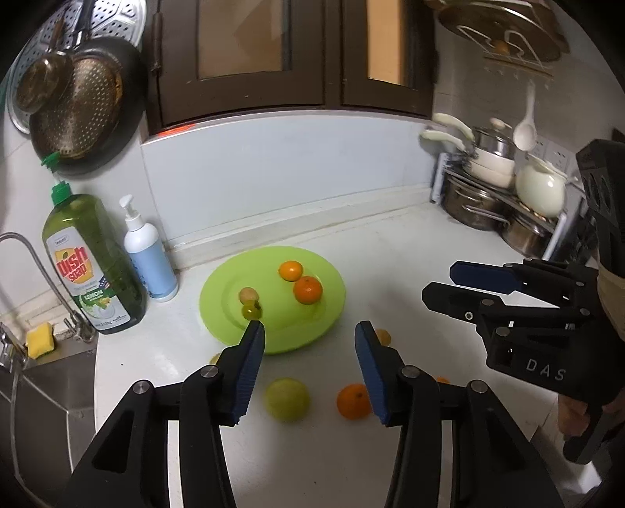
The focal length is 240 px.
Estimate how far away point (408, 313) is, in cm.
34.1
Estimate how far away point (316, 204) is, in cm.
50.6
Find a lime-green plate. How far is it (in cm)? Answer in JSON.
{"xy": [291, 323], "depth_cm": 32.4}
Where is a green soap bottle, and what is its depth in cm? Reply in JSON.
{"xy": [113, 286], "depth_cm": 26.0}
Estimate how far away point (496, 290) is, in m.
0.134
